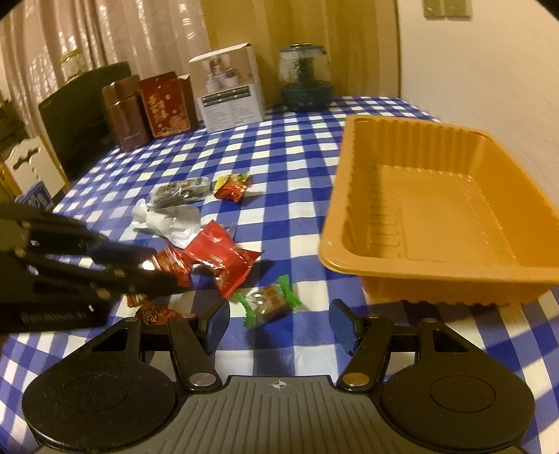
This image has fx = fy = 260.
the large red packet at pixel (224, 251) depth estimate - 21.2 cm
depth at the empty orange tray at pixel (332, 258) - 13.4 cm
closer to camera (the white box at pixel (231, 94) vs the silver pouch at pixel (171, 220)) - The silver pouch
